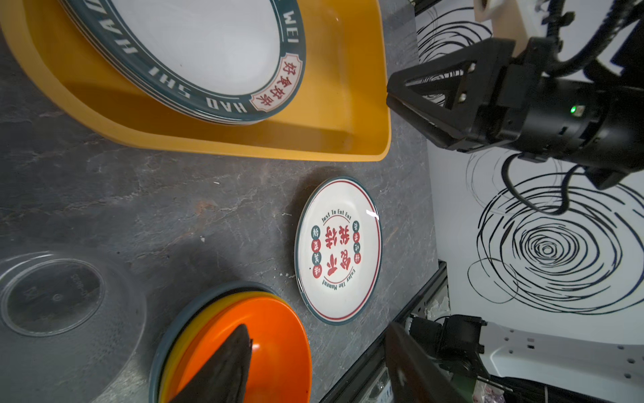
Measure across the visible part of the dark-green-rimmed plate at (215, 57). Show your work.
Physical span ≈ 16.9 cm
Edges: (109, 62), (305, 62)
Apparent span = 305 - 109 = 196 px
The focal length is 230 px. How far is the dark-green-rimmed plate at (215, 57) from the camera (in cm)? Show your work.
Distance = focal length · physical span / apparent span = 230 · 16.9 / 196 = 19.8 cm
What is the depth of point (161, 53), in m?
0.171
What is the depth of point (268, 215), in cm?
26.7
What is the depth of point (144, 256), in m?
0.182
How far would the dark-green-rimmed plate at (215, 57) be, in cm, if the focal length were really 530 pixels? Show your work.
Distance = focal length · physical span / apparent span = 530 · 16.9 / 196 = 45.7 cm
